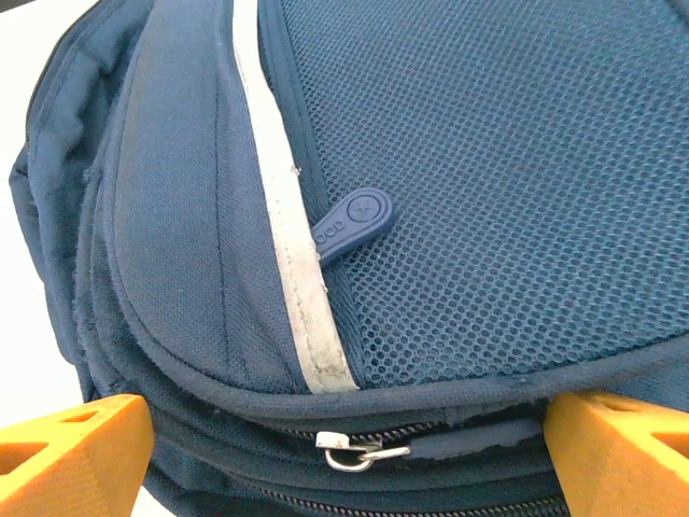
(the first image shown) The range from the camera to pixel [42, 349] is nine inches.
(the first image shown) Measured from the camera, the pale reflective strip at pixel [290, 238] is four inches away.
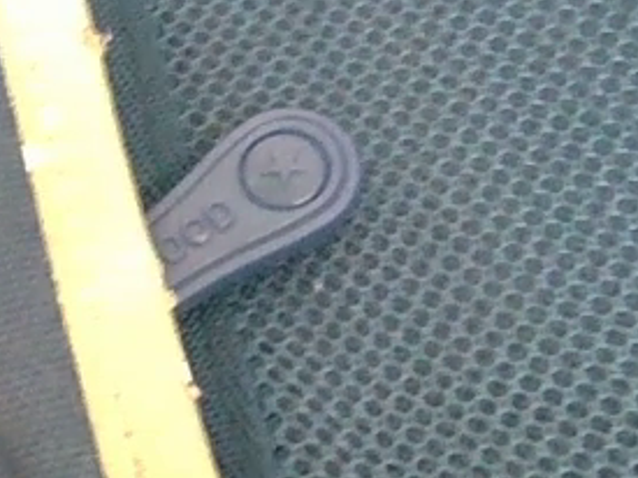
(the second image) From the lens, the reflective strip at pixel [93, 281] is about three inches away.
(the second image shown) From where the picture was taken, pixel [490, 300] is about three inches away.
